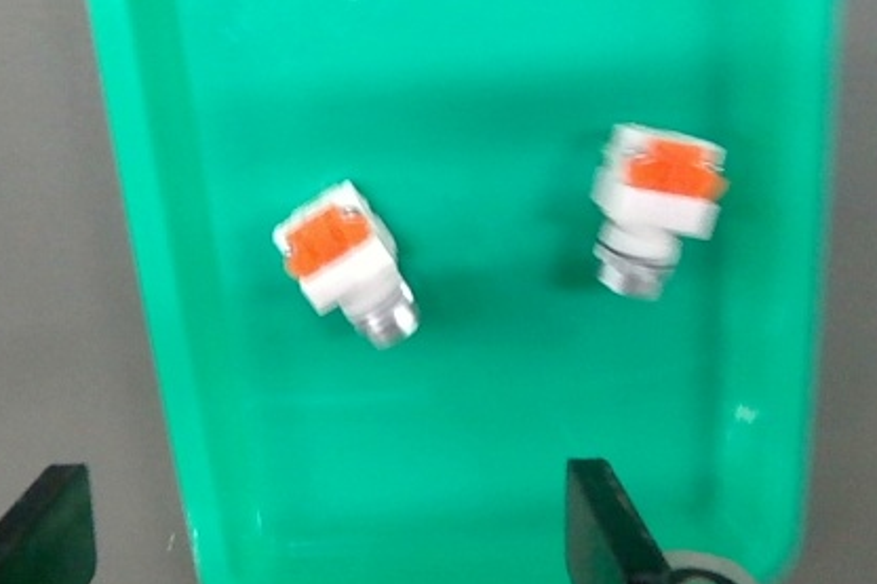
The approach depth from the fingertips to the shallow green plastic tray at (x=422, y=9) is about 6 in.
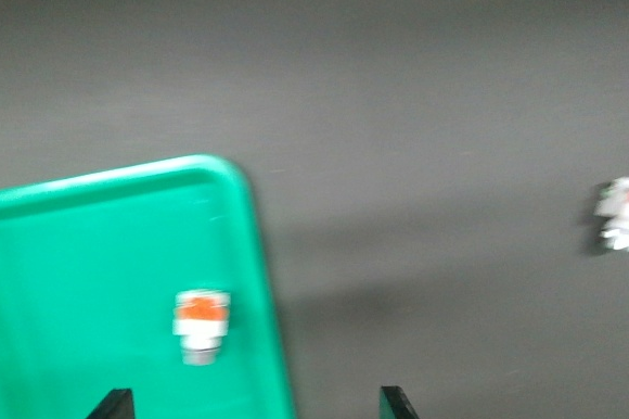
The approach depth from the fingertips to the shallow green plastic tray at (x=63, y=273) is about 9 in.
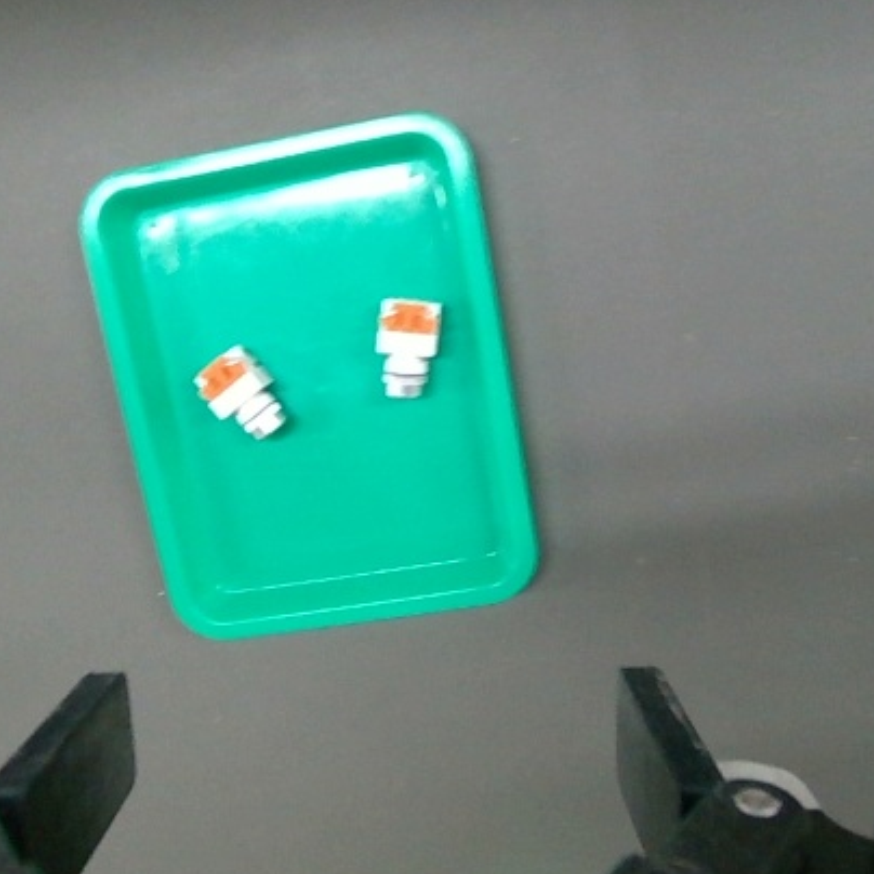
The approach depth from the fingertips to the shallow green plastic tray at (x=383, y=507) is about 17 in.
